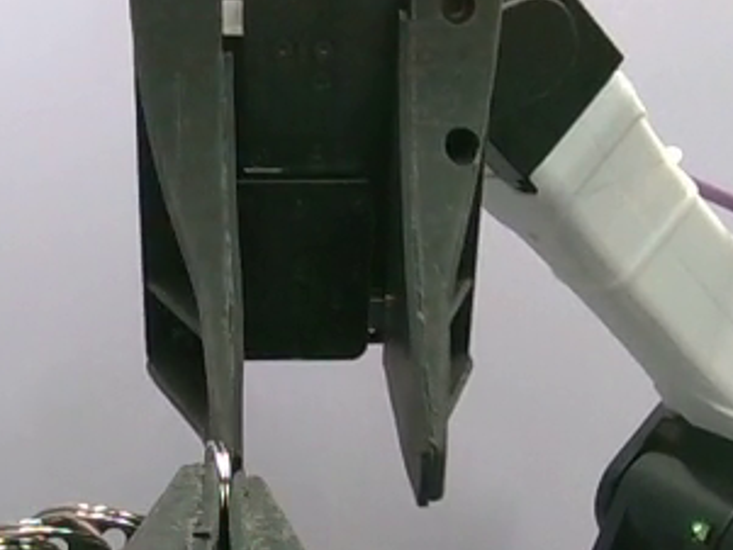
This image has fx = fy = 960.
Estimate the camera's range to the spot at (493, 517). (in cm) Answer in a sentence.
Relative to the camera, the spot at (493, 517) sits at a depth of 74.7 cm.
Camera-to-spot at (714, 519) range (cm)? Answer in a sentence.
From the lens, the spot at (714, 519) is about 42.3 cm away.
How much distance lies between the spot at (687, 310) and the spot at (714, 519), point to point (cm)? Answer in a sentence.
The straight-line distance between the spot at (687, 310) and the spot at (714, 519) is 9.6 cm.
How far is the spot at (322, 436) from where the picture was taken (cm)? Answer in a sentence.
The camera sees the spot at (322, 436) at a depth of 75.1 cm.
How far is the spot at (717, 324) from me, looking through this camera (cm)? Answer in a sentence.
The estimated depth of the spot at (717, 324) from the camera is 40.8 cm.
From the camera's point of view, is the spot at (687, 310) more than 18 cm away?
yes
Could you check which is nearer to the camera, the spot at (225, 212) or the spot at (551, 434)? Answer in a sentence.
Looking at the spot at (225, 212) and the spot at (551, 434), the camera sits closer to the spot at (225, 212).
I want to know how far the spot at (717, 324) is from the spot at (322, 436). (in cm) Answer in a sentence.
Measured in 3D, the distance from the spot at (717, 324) to the spot at (322, 436) is 40.1 cm.
